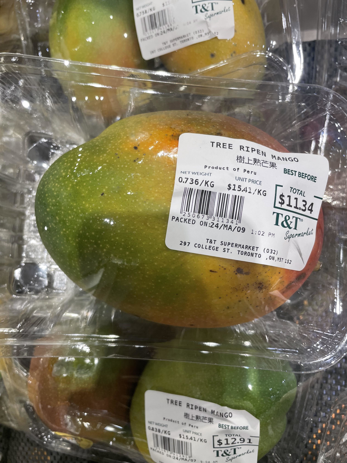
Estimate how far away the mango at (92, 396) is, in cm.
17.8
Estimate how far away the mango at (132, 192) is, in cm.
12.5
